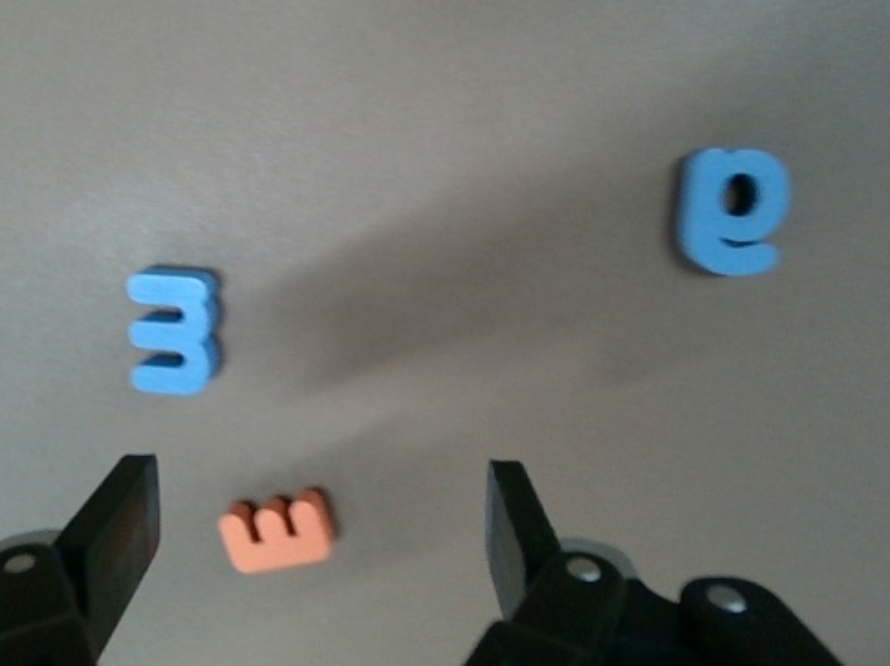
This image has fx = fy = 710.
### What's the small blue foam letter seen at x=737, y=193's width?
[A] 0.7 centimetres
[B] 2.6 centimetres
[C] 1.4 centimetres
B

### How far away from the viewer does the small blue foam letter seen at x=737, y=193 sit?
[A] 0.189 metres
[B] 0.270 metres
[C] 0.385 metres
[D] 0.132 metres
A

